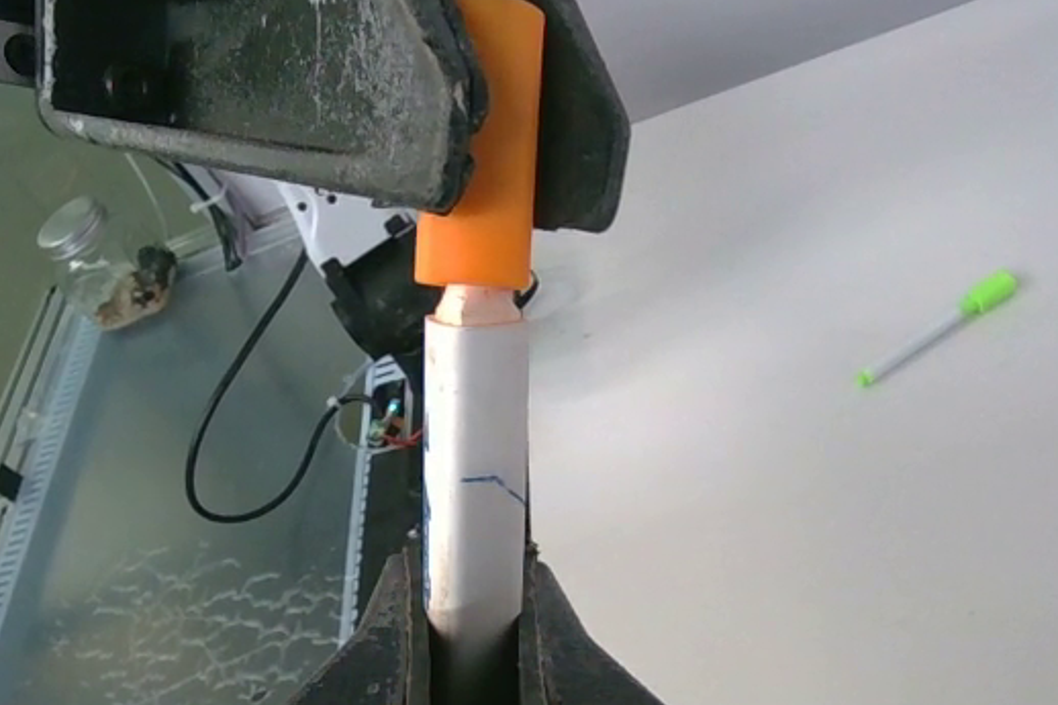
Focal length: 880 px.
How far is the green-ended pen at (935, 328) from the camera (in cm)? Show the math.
Actual size ≈ 10.6 cm
Endpoints: (857, 379), (1013, 278)
Size in pixels = √((1013 − 857)² + (379 − 278)²) = 186 px
Depth = focal length × actual size ÷ size in pixels = 880 × 10.6 ÷ 186 = 50.2 cm
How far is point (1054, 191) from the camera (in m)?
0.55
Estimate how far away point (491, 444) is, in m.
0.10
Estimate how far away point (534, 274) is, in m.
0.69
